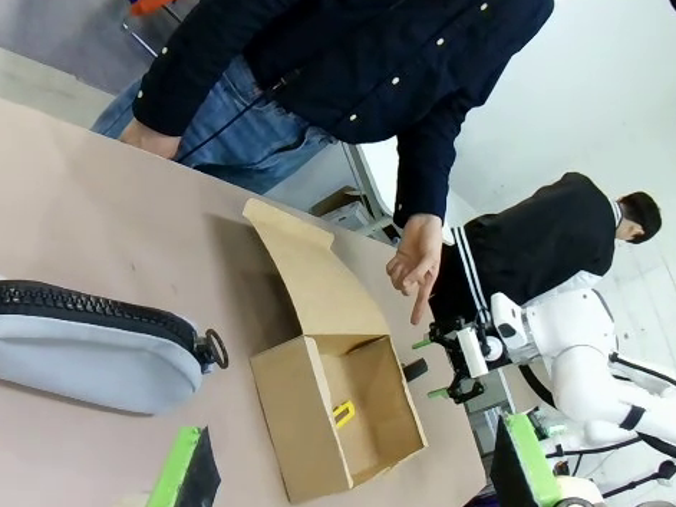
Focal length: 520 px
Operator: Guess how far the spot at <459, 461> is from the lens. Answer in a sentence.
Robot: The z-distance from the camera to the spot at <459, 461> is 39.8 inches.
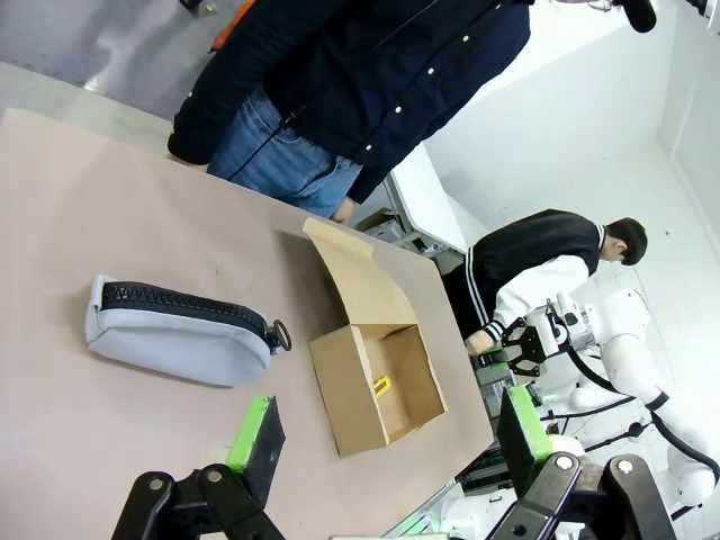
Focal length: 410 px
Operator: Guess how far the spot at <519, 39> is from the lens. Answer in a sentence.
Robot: The z-distance from the camera to the spot at <519, 39> is 24.9 inches.
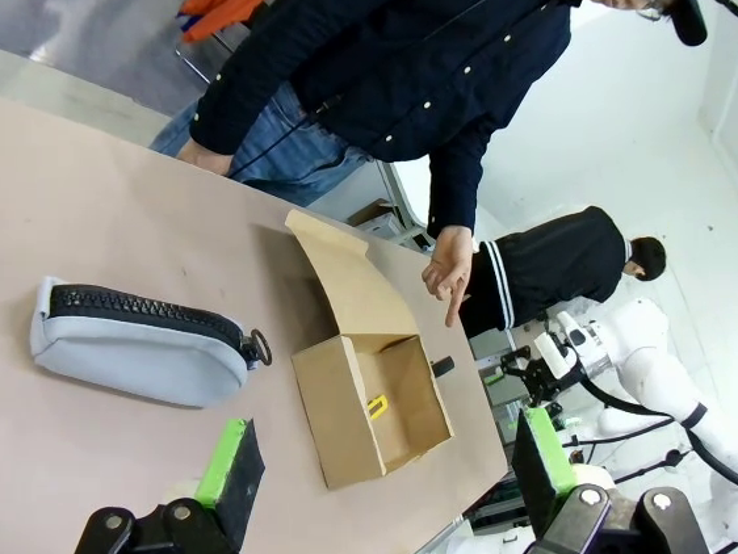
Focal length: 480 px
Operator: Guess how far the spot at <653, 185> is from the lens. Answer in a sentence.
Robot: The z-distance from the camera to the spot at <653, 185> is 121.0 inches.
